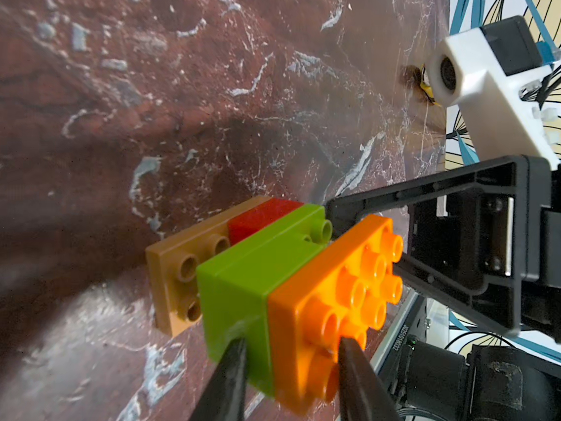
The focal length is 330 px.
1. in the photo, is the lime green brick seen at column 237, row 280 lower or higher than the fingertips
Higher
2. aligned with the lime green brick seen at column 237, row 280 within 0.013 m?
Nope
